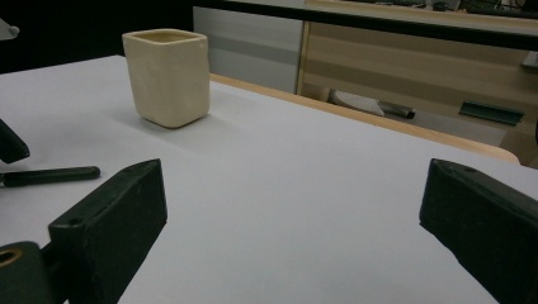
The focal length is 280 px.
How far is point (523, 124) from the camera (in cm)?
113.6
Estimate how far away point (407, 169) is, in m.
0.312
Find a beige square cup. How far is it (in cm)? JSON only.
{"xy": [165, 51], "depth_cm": 29.6}
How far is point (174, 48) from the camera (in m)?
0.302
